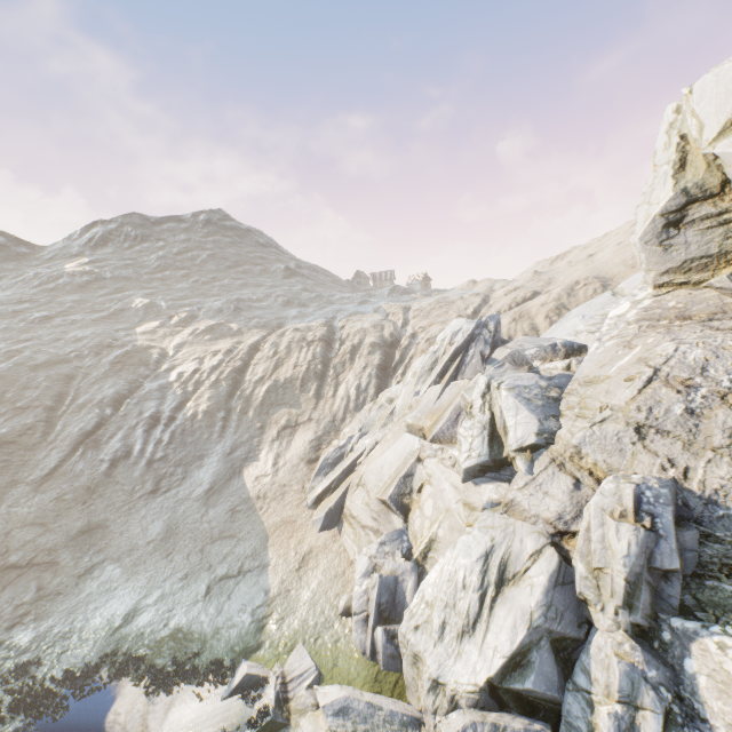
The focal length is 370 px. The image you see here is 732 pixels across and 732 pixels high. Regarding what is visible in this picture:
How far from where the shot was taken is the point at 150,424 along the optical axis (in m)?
32.4

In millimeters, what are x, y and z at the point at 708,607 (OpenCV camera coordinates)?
(8562, 6047, 9148)

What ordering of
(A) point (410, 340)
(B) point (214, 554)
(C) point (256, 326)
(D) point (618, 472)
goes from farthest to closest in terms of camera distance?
(C) point (256, 326) → (A) point (410, 340) → (B) point (214, 554) → (D) point (618, 472)

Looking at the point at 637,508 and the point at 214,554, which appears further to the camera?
the point at 214,554

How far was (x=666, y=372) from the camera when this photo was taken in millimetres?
12820

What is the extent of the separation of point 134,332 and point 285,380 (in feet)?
97.8

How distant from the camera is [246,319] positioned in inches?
2216

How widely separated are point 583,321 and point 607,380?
410 inches

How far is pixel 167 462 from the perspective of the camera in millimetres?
29078

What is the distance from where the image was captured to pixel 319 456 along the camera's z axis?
2808 cm

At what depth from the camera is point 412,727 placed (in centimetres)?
1141

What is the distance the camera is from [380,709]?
1184cm

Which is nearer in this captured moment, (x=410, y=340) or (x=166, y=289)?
(x=410, y=340)

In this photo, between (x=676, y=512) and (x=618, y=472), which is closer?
(x=676, y=512)

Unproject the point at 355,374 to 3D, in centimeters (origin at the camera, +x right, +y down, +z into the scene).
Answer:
(-107, 84, 3591)

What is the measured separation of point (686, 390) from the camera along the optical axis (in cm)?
1209

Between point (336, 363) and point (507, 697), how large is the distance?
30.7m

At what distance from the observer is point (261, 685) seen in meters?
13.9

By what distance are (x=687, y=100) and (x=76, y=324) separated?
6859 centimetres

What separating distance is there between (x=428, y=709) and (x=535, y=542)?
6.07m

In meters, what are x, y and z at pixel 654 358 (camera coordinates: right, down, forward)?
(10.61, -0.27, 13.45)

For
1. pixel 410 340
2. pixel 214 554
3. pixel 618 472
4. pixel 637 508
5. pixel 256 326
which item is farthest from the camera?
pixel 256 326

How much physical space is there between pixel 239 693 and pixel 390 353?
30.1 meters
